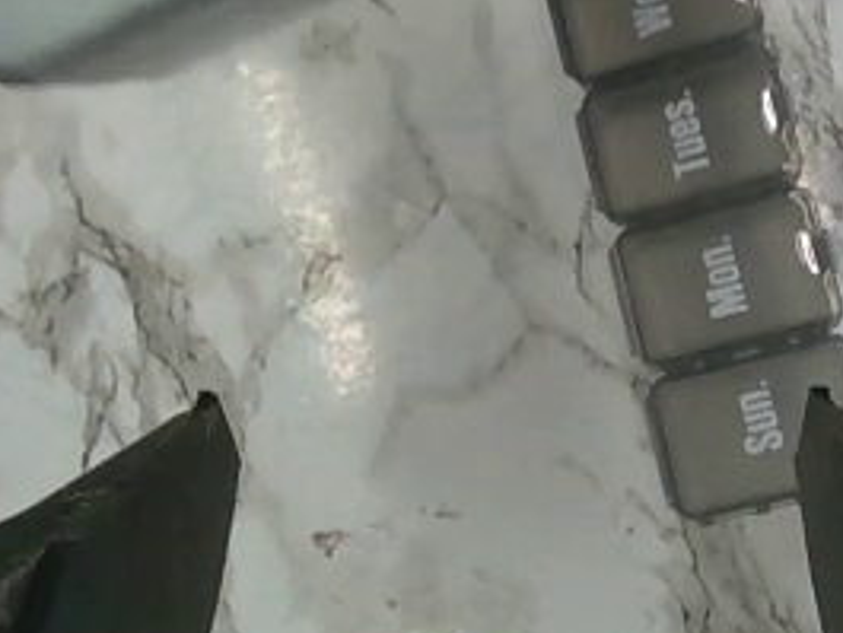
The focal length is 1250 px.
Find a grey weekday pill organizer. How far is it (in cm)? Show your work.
Location: (720, 259)
Edges: (580, 118), (775, 70)
Apparent span = sqrt((775 - 580)^2 + (118 - 70)^2) = 201 px
Real span: about 3.8 cm
Depth = focal length * real span / apparent span = 1250 * 3.8 / 201 = 23.6 cm
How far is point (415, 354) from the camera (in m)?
0.320
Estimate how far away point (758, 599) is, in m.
0.300
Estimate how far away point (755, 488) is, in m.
0.234
